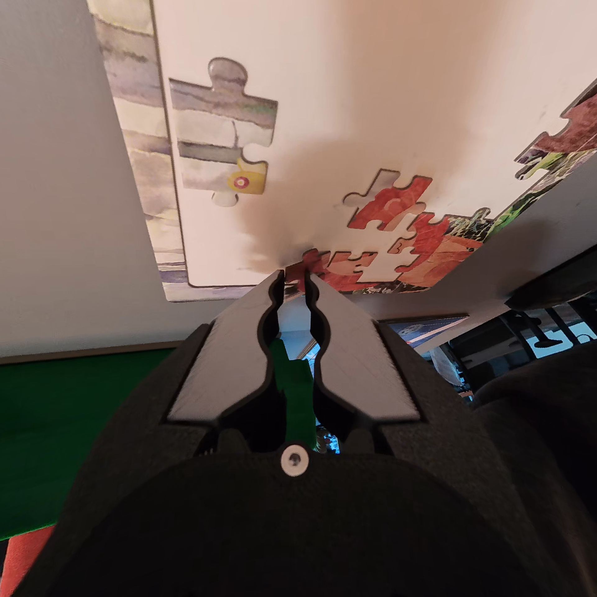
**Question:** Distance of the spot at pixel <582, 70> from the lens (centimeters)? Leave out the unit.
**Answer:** 9

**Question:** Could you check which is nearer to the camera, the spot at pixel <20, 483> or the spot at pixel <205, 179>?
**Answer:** spot at pixel <205, 179>

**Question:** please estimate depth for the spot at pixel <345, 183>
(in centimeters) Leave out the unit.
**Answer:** 11

